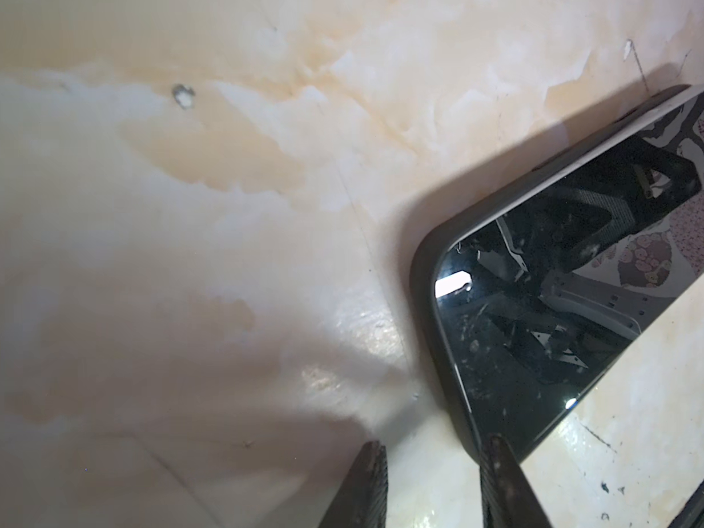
Query: Quick one: depth of point x=396, y=447?
Result: 10.5 cm.
Query: Which of point x=395, y=362 and point x=668, y=8 is at the greater distance from the camera?
Result: Point x=668, y=8.
Query: Measure the straight-line distance from point x=180, y=128 to point x=396, y=447.
Result: 8.6 cm.
Query: So which is further, point x=651, y=358 or point x=192, y=47?
Result: Point x=651, y=358.
Query: How much distance lies between point x=668, y=8 and point x=395, y=362, point to point?
Result: 16.4 cm.
Query: Depth of point x=180, y=128 from the viewer?
Result: 7.5 cm.
Query: What depth would a depth sensor at the camera report for point x=527, y=381?
Result: 10.4 cm.
